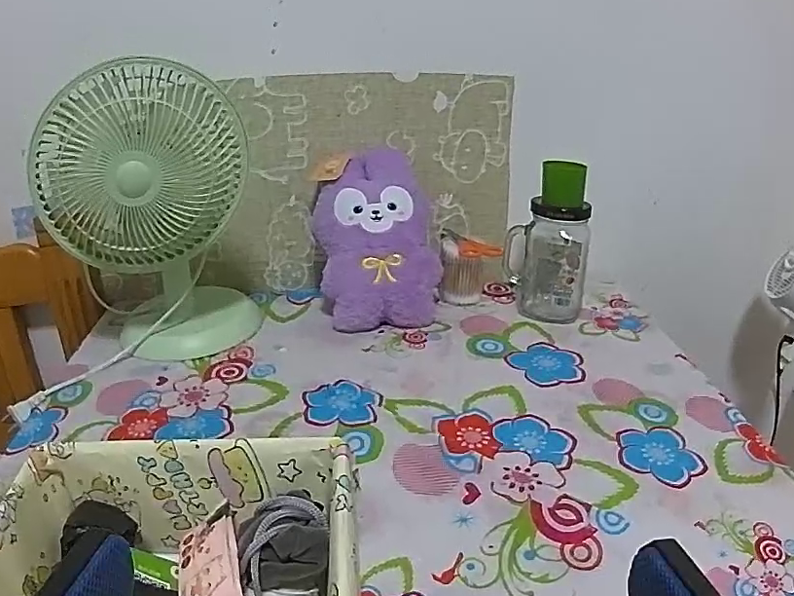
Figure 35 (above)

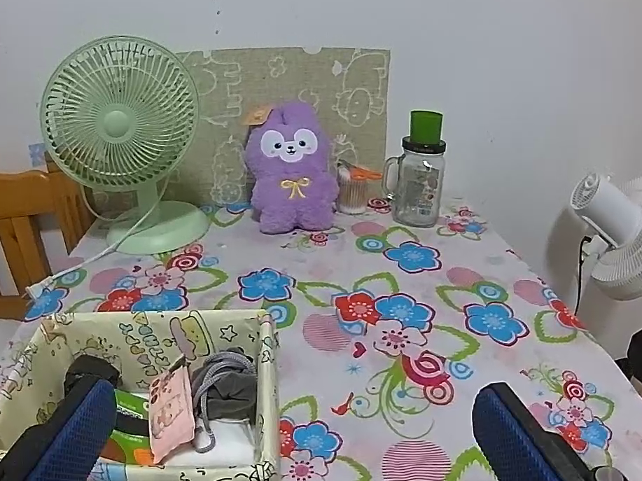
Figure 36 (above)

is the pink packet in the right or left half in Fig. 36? Left
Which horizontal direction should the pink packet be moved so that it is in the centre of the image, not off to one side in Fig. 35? Right
